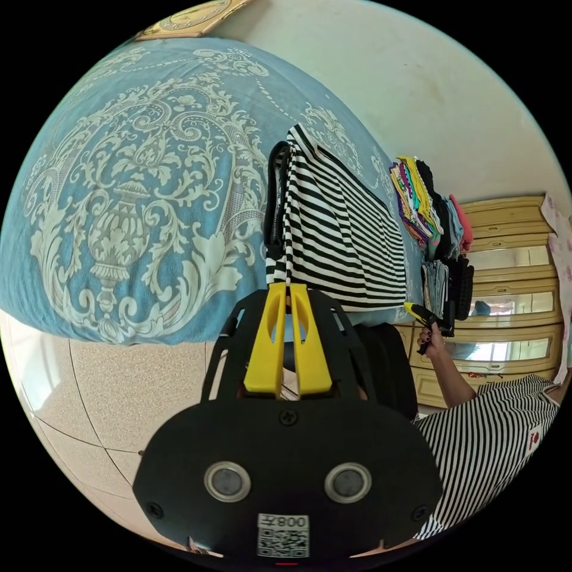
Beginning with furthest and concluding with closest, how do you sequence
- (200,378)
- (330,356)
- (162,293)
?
(200,378) > (162,293) > (330,356)

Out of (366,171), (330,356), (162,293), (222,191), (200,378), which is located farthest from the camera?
(200,378)

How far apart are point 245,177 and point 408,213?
0.90 metres

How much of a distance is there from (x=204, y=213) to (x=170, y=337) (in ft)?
0.50

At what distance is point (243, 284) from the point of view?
20.4cm

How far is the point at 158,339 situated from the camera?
6.05 inches

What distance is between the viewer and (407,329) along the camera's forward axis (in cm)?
146.6

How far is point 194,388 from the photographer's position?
0.65 m

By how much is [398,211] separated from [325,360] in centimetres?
100.3

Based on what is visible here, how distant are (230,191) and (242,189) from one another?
2.0 cm

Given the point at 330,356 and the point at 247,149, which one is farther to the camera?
the point at 247,149

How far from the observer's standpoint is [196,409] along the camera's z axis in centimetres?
4.7

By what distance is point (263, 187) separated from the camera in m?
0.23

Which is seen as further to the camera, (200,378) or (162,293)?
(200,378)

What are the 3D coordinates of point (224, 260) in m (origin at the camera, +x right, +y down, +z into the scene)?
(-0.078, -0.037, 0.194)

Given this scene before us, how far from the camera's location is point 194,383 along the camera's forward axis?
0.66 metres

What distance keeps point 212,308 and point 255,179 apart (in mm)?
204

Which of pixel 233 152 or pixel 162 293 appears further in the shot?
pixel 233 152

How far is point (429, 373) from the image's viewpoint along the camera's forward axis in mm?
1180

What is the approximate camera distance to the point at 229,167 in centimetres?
19.9

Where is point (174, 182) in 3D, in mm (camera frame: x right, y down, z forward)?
(-141, -134, 154)

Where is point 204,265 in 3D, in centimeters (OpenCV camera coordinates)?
(-9.6, -2.9, 17.7)

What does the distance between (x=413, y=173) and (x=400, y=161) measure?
0.458 ft
